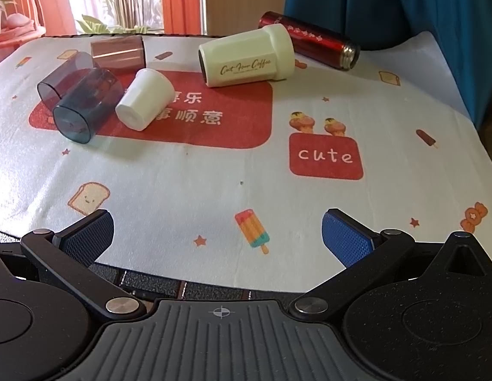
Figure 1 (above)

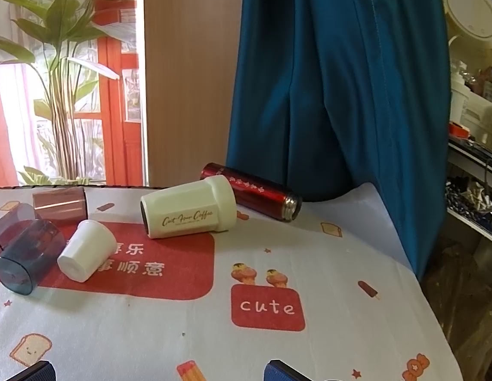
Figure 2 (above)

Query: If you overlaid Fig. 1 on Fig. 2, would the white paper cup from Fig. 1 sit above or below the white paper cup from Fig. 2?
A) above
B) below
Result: A
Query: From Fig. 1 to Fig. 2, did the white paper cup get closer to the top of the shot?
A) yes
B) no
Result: B
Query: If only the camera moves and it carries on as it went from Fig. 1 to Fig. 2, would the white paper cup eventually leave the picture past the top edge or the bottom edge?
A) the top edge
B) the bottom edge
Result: B
